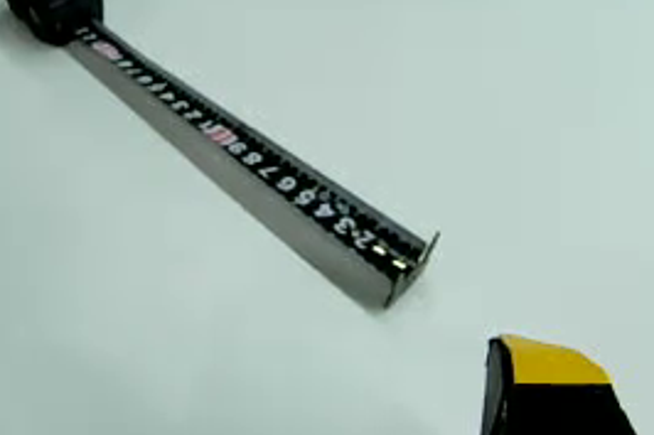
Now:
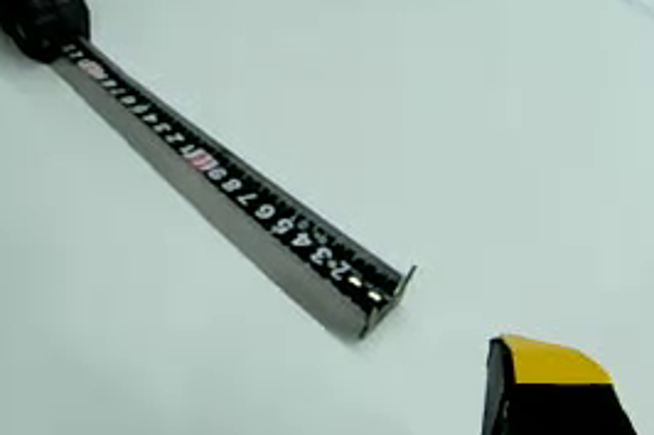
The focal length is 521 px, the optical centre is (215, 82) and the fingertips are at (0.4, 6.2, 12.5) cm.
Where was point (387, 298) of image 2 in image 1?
[412, 266]
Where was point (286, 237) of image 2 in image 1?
[309, 208]
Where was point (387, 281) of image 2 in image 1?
[411, 249]
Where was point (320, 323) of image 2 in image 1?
[345, 292]
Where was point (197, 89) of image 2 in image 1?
[213, 68]
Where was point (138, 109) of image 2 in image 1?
[155, 88]
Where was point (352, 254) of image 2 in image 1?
[375, 223]
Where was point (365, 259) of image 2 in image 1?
[389, 228]
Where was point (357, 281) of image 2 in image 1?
[382, 249]
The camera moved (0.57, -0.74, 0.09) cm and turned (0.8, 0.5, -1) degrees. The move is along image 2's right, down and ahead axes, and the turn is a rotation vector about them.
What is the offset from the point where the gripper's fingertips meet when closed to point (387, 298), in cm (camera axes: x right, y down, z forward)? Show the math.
Match in image 1: (412, 266)
Lens distortion: too large to triangulate
Depth by eye ≈ 16.2 cm
Right of the camera ≈ 5.9 cm
Down from the camera ≈ 7.5 cm
Offset = (right, down, depth) - fingertips = (5.9, 7.5, 16.2) - (0.4, 6.2, 12.5) = (5.5, 1.3, 3.7) cm
Would the fingertips close on that exact spot? no
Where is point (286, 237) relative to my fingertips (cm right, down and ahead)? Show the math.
Match in image 1: (309, 208)
Lens distortion: too large to triangulate
Depth by eye ≈ 19.2 cm
Right of the camera ≈ 2.7 cm
Down from the camera ≈ 5.9 cm
Offset = (right, down, depth) - fingertips = (2.7, 5.9, 19.2) - (0.4, 6.2, 12.5) = (2.3, -0.3, 6.7) cm
Would the fingertips close on that exact spot? no
